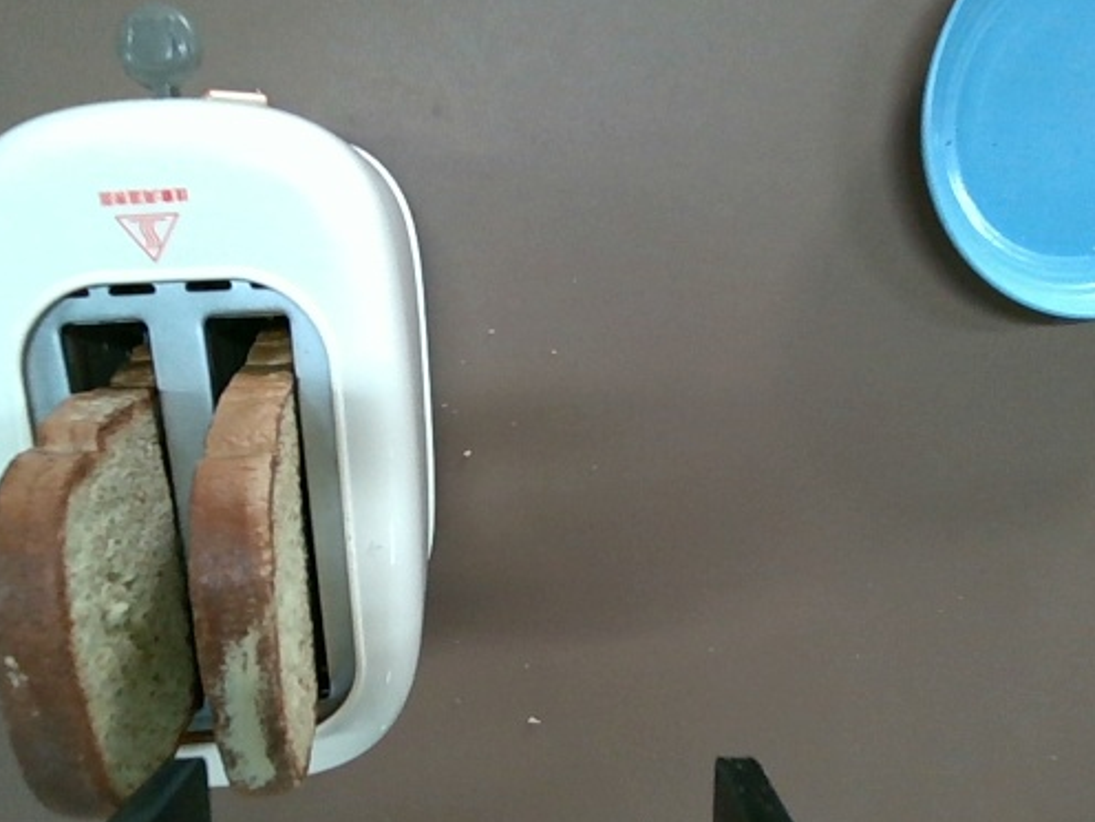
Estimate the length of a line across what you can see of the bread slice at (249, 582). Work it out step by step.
Real size ≈ 11.2 cm
Edges: (234, 377), (265, 789)
Size in pixels = sqrt((265 - 234)^2 + (789 - 377)^2) = 413 px
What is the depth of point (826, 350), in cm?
43.8
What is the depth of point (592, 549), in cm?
45.4
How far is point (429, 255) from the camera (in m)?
0.407
